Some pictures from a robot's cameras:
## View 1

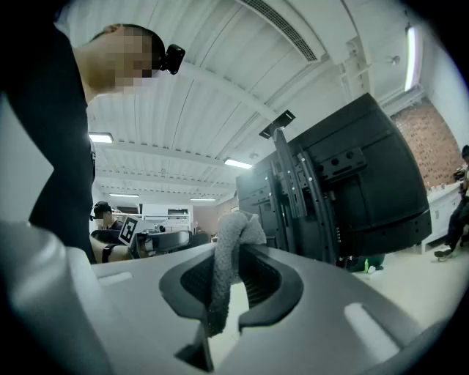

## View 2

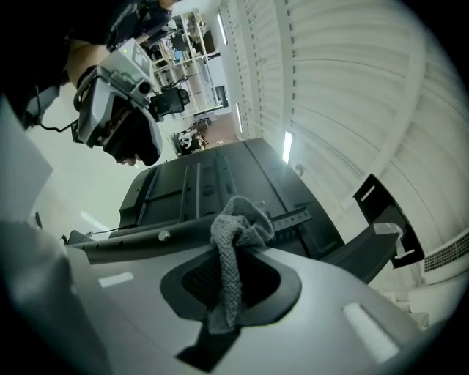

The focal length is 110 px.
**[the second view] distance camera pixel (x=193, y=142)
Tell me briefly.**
I'd say 3.61 metres.

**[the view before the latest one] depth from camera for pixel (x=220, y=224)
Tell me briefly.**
Depth: 0.10 metres.

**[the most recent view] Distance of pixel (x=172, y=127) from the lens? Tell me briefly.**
The camera is 3.34 metres from pixel (x=172, y=127).

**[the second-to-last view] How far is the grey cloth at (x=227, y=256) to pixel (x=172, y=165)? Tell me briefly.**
That's roughly 3.33 metres.

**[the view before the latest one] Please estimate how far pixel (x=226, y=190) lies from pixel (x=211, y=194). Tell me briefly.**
It comes to 0.77 metres.

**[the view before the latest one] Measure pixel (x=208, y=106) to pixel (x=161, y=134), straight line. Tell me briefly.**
Roughly 1.07 metres.

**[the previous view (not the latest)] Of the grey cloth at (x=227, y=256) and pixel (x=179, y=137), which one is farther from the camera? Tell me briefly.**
Pixel (x=179, y=137), it's more distant.

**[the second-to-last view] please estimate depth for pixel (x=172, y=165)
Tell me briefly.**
2.84 metres.

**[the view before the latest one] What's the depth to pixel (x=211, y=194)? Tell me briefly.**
Close to 5.11 metres.

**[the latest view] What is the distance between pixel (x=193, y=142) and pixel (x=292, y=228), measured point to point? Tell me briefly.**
Approximately 4.10 metres.

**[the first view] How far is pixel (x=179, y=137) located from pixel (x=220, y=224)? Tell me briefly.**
I get 2.40 metres.

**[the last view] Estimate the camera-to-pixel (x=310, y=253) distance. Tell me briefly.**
Somewhere near 0.19 metres.

